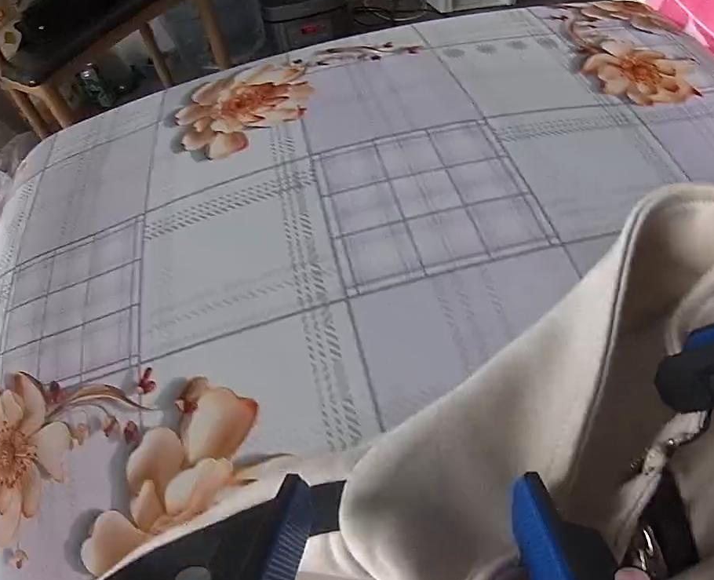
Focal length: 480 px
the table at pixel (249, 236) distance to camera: 23.5 centimetres.
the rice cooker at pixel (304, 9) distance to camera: 108.9 centimetres.
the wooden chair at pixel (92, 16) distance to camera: 72.3 centimetres.
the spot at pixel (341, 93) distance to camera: 29.4 centimetres.
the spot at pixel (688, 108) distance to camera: 25.0 centimetres.
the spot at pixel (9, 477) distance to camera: 17.9 centimetres.
